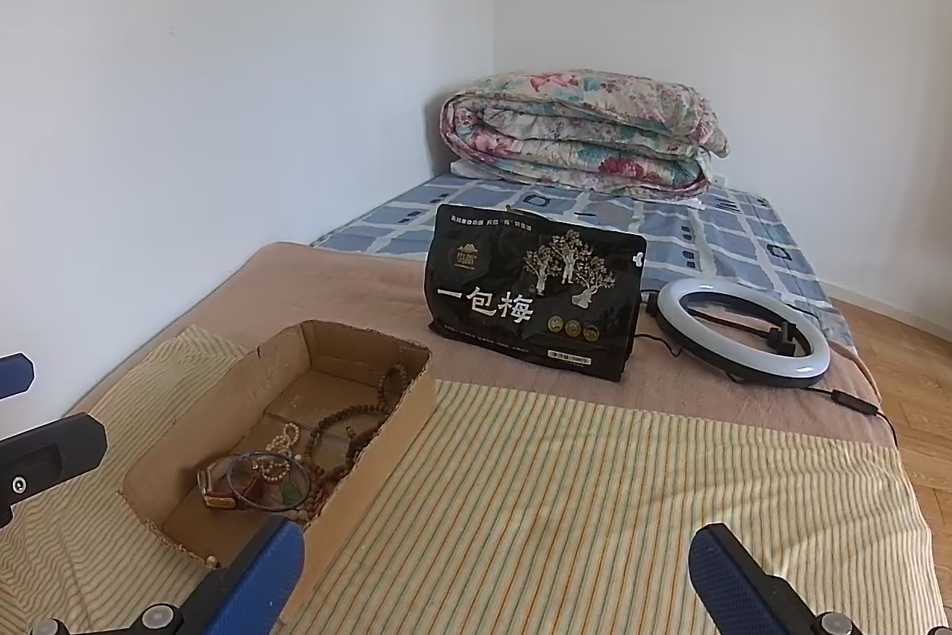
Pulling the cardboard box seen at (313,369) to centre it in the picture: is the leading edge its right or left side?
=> Right
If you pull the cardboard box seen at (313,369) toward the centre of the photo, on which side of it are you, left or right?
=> Right
